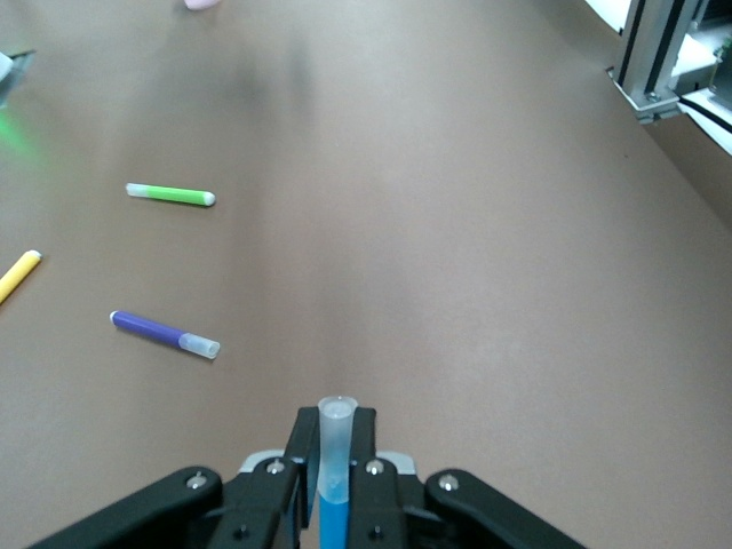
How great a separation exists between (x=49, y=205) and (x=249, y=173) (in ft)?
0.969

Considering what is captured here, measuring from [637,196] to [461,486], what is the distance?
14.64 inches

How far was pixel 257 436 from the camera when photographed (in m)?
0.348

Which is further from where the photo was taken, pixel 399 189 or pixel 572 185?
pixel 399 189

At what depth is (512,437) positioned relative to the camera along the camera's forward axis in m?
0.305

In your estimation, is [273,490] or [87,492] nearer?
[273,490]

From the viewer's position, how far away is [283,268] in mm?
435

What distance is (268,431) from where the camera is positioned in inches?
13.71

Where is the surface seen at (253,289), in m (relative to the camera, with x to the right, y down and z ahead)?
(-0.112, 0.013, 0.428)

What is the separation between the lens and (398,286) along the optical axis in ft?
1.289

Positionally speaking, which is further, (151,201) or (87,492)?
(151,201)

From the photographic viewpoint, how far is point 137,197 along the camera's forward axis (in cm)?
55.1

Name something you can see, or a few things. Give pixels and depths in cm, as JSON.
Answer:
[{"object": "blue marker", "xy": [335, 459], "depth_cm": 15.5}]

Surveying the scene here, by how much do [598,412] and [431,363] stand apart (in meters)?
0.120

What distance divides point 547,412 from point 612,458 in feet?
0.153

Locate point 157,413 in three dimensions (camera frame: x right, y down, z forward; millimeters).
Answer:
(-183, 119, 381)

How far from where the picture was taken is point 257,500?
105 millimetres

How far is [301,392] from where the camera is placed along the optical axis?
0.360 m
